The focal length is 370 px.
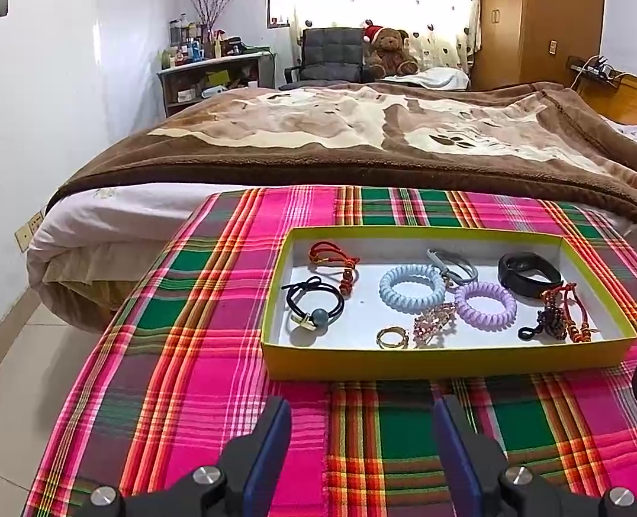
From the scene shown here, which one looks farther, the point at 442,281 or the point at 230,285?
the point at 230,285

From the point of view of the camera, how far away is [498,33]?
180.8 cm

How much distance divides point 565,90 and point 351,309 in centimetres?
197.6

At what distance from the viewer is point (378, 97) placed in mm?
1436

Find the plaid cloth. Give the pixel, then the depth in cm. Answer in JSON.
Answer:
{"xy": [177, 372], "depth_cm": 23.9}

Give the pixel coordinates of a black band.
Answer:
(530, 274)

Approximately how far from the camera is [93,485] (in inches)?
6.35

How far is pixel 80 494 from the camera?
15.4 cm

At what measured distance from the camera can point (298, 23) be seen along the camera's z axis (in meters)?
2.294

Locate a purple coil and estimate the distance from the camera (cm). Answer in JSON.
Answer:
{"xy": [486, 302], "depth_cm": 28.2}

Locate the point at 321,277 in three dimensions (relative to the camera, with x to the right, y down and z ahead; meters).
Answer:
(0.002, 0.017, 0.323)

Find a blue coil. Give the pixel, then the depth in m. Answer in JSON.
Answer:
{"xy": [412, 287], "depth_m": 0.302}

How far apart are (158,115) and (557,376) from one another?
8.460 feet

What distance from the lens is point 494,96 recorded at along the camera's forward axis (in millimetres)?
1675

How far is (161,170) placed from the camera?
64.3cm

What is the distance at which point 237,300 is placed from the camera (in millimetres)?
304

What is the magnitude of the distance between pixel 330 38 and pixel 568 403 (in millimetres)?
2642

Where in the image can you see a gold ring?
(393, 338)

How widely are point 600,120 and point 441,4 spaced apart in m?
1.707

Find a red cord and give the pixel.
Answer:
(334, 259)

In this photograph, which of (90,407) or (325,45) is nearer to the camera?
(90,407)

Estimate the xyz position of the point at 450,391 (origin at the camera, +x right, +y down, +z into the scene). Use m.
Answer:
(0.086, 0.086, 0.215)
